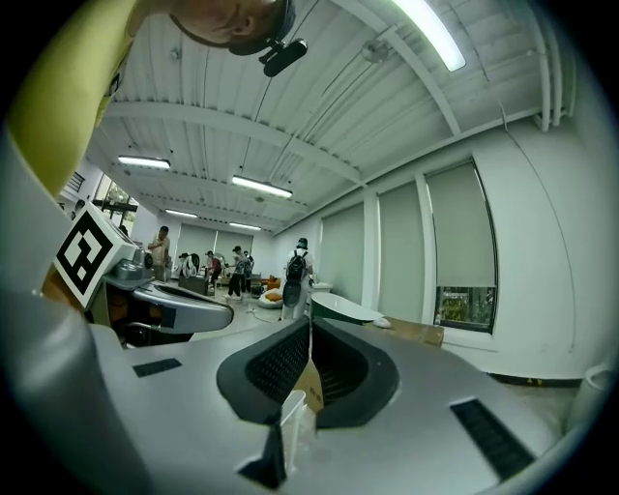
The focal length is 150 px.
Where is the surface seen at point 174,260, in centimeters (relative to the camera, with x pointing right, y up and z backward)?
(-458.0, -44.6, -386.7)

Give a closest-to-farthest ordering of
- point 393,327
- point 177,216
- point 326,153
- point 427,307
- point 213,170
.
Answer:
point 393,327, point 427,307, point 326,153, point 213,170, point 177,216

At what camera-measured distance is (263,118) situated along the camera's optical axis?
57.07 inches

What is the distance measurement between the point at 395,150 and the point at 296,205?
8.508 ft

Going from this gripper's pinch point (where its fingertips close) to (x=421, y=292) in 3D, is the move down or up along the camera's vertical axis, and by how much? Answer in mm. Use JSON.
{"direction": "down", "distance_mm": 538}

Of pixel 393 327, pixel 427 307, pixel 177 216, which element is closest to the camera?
pixel 393 327

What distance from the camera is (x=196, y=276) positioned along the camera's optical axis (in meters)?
2.08

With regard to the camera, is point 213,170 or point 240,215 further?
point 240,215

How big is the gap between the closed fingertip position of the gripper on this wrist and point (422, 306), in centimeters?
217.0

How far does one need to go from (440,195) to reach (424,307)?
58.46 inches

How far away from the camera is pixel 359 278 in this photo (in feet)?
8.27

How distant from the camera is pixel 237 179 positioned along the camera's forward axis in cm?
225.6

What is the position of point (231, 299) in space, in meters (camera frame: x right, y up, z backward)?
(-2.127, -1.408, -3.553)

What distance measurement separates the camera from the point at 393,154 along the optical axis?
71.59 inches

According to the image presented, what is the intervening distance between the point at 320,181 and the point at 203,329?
305.2cm

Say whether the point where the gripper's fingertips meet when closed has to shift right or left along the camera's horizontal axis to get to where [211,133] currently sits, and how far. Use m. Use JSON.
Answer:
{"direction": "left", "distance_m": 1.454}

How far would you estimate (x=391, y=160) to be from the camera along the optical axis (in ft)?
6.11

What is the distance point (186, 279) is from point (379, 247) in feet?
10.61

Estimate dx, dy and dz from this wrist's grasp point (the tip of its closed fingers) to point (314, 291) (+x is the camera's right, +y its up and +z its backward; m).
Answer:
(0.096, -0.794, -2.615)

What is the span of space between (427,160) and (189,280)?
13.357 ft

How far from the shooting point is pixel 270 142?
1.64 m

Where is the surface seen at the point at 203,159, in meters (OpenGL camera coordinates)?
(-1.945, 1.616, -2.069)

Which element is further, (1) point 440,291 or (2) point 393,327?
(1) point 440,291

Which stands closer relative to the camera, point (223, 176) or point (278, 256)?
point (223, 176)

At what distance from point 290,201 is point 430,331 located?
368.5 centimetres

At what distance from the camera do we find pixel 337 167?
2.14 metres

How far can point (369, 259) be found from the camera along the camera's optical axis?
7.357 feet
